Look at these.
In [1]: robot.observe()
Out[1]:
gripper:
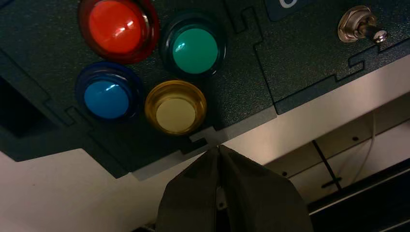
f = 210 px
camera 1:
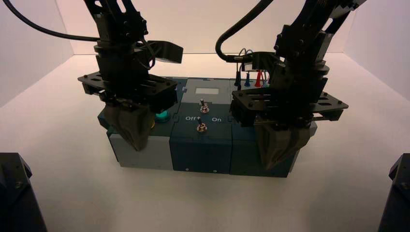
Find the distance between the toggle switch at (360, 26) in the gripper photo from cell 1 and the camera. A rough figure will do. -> 10 cm
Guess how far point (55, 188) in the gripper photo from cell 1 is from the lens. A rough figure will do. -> 25 cm
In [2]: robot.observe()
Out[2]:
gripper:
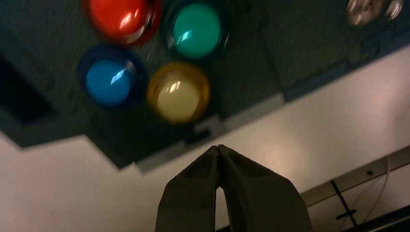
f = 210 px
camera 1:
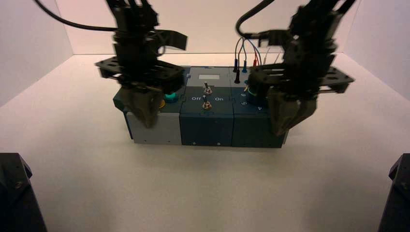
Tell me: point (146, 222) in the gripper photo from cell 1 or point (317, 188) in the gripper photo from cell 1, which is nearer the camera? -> point (146, 222) in the gripper photo from cell 1
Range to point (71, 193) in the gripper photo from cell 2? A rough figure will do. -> 26 cm
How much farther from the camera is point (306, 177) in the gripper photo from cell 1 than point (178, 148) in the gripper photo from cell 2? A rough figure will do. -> 17 cm
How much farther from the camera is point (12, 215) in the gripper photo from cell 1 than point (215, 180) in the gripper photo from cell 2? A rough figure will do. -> 18 cm
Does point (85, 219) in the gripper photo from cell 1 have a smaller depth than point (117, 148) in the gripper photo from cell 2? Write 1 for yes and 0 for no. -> 0
